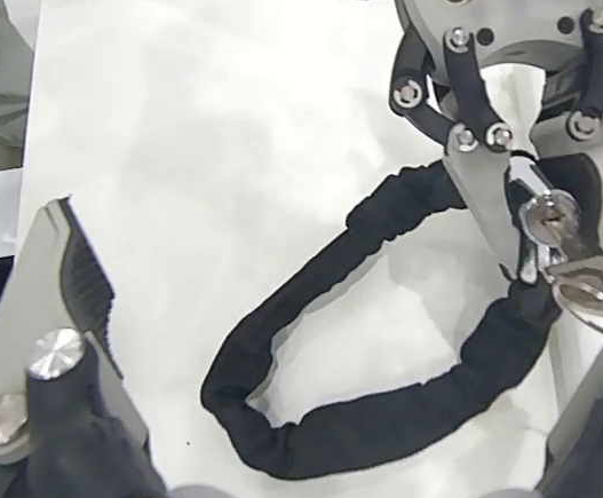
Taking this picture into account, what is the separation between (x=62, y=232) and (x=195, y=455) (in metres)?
0.252

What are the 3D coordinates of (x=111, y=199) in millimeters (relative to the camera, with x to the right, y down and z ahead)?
(-134, -34, 394)

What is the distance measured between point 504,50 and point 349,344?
20.6 cm

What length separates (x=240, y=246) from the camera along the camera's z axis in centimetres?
36.1

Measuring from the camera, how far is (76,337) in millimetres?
93

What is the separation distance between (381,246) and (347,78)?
0.128 m

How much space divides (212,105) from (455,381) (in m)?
0.253

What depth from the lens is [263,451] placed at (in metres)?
0.304

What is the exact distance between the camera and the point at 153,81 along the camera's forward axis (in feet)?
1.377

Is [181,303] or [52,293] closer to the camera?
[52,293]

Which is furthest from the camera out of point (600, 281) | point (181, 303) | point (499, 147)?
point (181, 303)

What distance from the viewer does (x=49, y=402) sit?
85 mm

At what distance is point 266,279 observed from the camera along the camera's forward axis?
0.351 meters

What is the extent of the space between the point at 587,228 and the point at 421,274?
0.542ft

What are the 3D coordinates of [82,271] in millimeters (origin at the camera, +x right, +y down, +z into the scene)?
(-42, 4, 111)

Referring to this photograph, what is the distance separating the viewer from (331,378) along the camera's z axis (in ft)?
1.065

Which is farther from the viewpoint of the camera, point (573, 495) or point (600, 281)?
point (600, 281)

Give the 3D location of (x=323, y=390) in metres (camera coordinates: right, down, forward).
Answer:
(0.010, 0.080, 0.324)

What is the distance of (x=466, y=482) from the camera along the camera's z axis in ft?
0.965

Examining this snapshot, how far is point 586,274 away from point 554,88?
0.073 meters

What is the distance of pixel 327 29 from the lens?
399 millimetres

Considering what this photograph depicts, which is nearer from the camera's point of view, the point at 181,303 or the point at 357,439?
the point at 357,439

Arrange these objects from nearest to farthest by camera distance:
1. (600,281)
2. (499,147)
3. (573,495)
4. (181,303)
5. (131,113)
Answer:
(573,495), (600,281), (499,147), (181,303), (131,113)
